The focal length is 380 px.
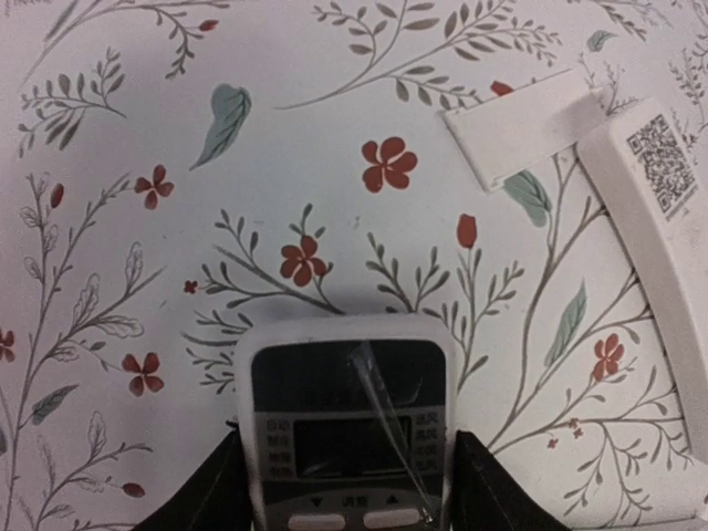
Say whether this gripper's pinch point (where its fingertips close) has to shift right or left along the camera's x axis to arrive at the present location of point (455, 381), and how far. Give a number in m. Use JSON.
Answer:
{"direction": "right", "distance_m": 0.024}

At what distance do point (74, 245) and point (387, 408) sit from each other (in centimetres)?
10.3

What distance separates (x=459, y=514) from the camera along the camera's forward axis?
6.1cm

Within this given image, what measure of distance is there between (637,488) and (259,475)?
14.4 centimetres

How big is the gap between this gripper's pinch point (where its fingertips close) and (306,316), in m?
0.039

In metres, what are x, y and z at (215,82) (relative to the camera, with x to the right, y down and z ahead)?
(-0.042, -0.054, 0.102)

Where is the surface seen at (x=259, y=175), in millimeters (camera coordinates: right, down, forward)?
(-25, -24, 101)

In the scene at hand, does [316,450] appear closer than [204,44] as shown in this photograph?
Yes

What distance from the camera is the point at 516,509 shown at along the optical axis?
0.057 m

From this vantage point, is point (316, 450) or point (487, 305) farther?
point (487, 305)

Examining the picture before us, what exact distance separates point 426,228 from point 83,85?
126mm

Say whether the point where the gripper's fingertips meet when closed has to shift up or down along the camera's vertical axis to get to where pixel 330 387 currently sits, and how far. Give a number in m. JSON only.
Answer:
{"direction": "up", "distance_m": 0.024}

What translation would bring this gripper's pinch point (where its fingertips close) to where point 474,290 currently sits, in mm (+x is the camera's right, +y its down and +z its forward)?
(34, -43, 8)

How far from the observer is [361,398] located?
7.9 cm

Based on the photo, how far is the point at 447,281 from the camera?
0.334ft

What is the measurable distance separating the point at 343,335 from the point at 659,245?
97 mm

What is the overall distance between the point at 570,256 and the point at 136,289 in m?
0.131

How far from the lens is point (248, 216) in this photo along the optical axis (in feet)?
0.328

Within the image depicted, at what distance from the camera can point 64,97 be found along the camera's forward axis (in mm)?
99

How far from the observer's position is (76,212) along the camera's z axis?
97 millimetres

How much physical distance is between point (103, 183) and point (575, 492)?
0.189 meters

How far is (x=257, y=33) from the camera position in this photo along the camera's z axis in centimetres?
10.4

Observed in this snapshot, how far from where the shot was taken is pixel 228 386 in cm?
9.7

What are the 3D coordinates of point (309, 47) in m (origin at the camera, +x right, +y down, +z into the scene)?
(-0.013, -0.066, 0.104)

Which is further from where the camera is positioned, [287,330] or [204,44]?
[204,44]
